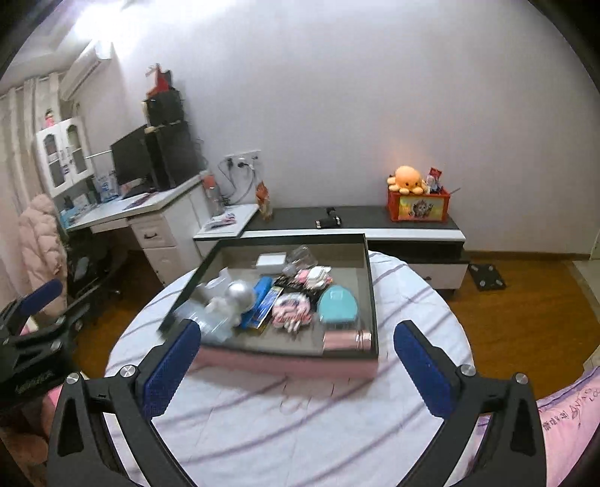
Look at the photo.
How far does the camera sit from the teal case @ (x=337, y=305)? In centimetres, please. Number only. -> 29.0
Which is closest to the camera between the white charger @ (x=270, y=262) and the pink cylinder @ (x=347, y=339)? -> pink cylinder
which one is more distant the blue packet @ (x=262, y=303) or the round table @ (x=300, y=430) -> blue packet
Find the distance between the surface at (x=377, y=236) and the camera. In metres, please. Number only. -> 1.031
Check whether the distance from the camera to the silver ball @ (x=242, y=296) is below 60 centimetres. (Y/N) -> Y
